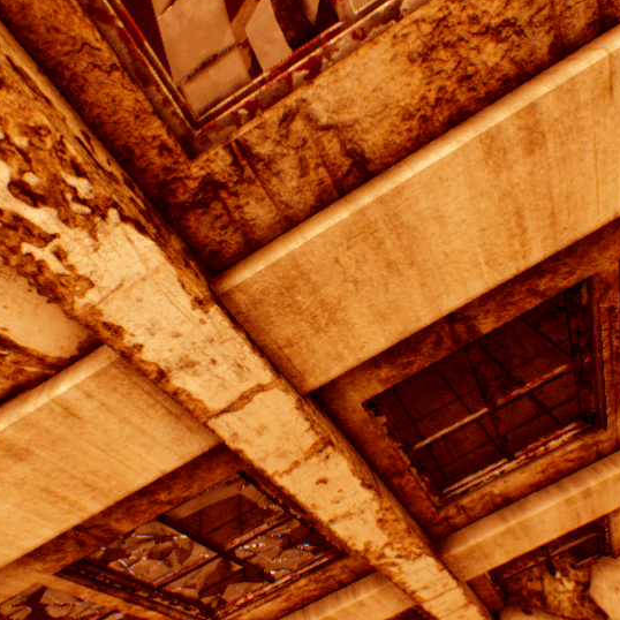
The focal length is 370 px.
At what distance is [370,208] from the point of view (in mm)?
1306

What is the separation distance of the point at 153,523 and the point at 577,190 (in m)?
5.54

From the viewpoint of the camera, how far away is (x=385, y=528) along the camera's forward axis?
2402 mm

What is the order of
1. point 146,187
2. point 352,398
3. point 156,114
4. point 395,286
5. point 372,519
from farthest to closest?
point 372,519
point 352,398
point 395,286
point 146,187
point 156,114

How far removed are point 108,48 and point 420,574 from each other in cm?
366

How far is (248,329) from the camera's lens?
1.46 meters

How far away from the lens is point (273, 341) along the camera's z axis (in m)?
1.52

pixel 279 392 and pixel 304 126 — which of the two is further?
pixel 279 392

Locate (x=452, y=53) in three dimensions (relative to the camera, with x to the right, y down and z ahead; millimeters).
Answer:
(469, -848, 1223)

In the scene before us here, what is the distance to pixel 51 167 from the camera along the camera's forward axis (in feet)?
3.15

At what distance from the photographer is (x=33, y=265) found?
1.08 metres

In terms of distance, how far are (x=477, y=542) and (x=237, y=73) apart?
4869 millimetres

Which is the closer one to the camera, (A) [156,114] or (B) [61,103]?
(B) [61,103]

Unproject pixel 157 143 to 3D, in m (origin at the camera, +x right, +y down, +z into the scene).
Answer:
(-0.49, -0.53, 1.16)

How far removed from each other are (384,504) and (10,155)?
238 cm

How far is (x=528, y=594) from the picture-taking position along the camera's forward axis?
176 inches

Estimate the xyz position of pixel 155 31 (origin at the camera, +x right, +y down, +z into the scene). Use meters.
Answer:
(-2.73, -4.89, 6.36)

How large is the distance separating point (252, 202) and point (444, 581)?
11.2 feet

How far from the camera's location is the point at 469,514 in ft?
9.86

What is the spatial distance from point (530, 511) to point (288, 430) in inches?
96.2

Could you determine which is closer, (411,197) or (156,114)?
(156,114)

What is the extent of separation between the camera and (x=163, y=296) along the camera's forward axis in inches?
48.2

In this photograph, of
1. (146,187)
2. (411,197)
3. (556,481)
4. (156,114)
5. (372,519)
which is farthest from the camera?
(556,481)
